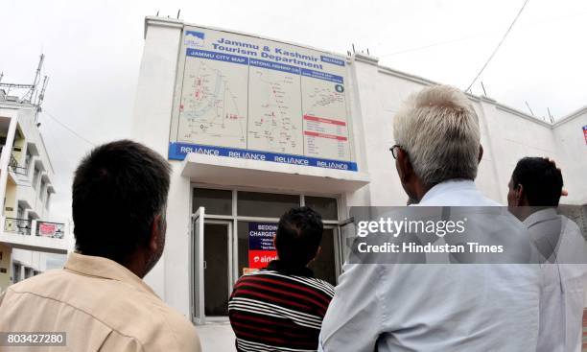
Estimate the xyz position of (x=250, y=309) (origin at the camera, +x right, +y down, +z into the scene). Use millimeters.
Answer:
(-181, 566, 1604)

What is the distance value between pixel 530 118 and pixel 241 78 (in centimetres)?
797

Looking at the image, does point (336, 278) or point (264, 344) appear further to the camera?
point (336, 278)

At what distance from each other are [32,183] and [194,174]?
23191 millimetres

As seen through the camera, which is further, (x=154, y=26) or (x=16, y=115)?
(x=16, y=115)

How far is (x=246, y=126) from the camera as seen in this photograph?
6.18m

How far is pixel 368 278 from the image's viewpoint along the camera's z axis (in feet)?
2.93

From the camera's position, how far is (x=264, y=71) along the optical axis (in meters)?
6.61

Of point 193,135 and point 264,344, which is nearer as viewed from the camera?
point 264,344

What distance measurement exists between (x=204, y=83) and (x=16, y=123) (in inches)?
733

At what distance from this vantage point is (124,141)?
1.04m

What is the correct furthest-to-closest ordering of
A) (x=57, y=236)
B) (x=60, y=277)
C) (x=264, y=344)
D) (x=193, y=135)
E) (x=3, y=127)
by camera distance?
1. (x=3, y=127)
2. (x=57, y=236)
3. (x=193, y=135)
4. (x=264, y=344)
5. (x=60, y=277)

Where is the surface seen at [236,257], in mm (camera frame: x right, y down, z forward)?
(-847, 1211, 5609)

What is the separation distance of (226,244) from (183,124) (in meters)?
1.95

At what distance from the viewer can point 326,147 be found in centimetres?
659

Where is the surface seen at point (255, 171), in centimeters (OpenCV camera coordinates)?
(-57, -7, 568)

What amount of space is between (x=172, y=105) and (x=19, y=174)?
66.8 feet

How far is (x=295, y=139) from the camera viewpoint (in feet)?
21.0

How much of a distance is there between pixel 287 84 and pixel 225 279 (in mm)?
3444

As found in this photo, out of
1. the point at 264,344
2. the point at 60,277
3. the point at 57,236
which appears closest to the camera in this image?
the point at 60,277

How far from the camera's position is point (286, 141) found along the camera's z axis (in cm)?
634

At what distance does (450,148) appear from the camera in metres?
1.02

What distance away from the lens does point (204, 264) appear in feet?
18.0
